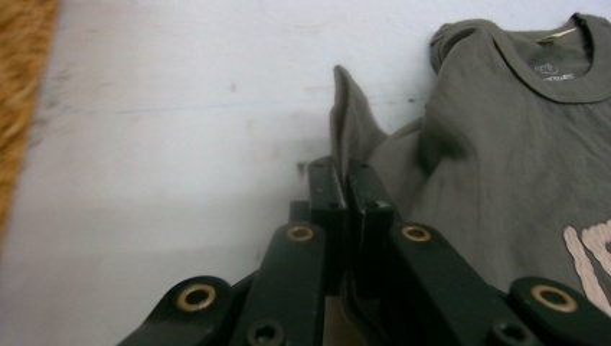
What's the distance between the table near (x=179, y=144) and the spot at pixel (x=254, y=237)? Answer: 5.5 centimetres
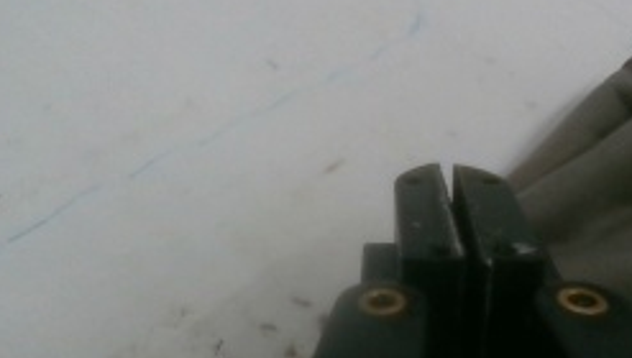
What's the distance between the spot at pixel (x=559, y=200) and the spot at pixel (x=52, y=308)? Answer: 12.1 centimetres
